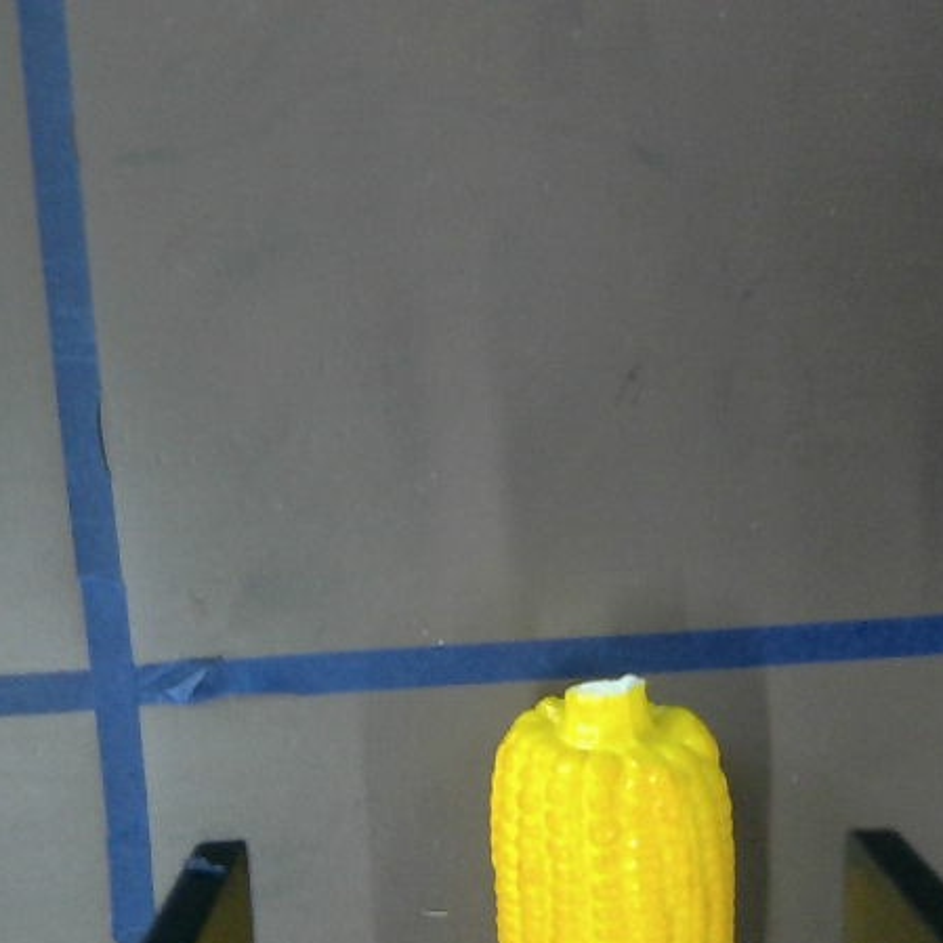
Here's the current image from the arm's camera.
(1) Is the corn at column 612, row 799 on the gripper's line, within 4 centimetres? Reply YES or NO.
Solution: YES
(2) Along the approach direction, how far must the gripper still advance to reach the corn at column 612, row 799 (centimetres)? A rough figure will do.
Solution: About 3 centimetres, forward only.
